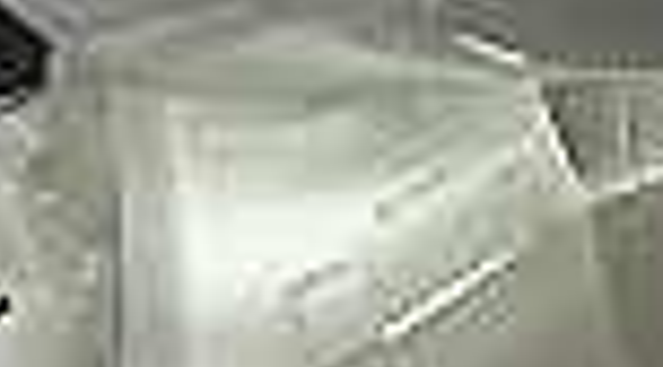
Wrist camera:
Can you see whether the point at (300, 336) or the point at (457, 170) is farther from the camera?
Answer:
the point at (457, 170)
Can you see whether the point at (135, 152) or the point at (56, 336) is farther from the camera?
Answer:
the point at (56, 336)
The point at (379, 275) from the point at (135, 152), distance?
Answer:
4.7 inches
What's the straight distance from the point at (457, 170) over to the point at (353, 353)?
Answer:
4.3 inches
